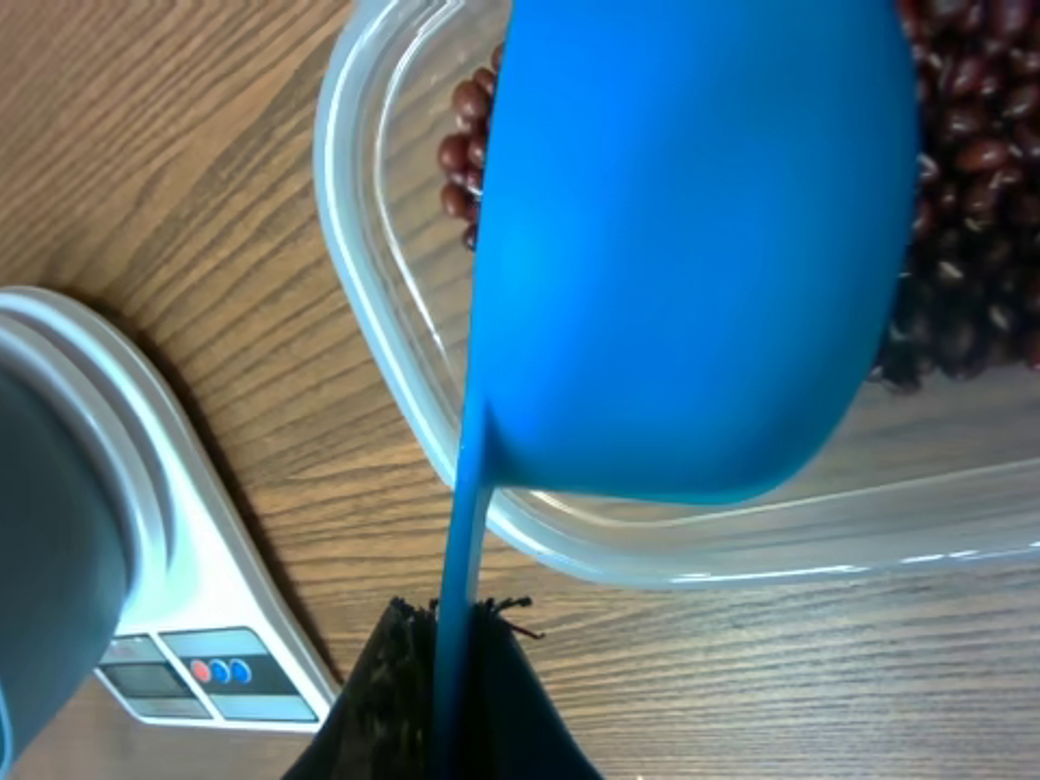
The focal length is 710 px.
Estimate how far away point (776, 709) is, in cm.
20.9
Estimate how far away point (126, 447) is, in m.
0.253
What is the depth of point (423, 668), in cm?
7.2
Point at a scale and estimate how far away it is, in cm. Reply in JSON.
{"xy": [211, 664], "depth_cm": 30.8}
